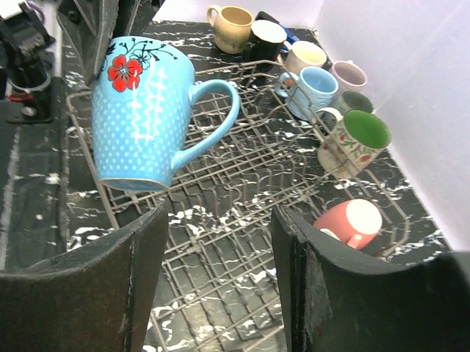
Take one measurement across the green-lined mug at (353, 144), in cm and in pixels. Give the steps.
Real span ≈ 9.7 cm
Endpoints: (334, 127), (371, 161)
Span in the image = √((371 − 334)² + (161 − 127)²) = 50 px
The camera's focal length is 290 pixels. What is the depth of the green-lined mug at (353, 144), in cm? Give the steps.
Depth = focal length × real span ÷ span in the image = 290 × 9.7 ÷ 50 = 56.3 cm
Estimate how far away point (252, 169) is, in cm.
57.3
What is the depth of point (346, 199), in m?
0.593
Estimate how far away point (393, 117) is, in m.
0.712
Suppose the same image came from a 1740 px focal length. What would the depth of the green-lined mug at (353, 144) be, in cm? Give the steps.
Depth = focal length × real span ÷ span in the image = 1740 × 9.7 ÷ 50 = 337.6 cm
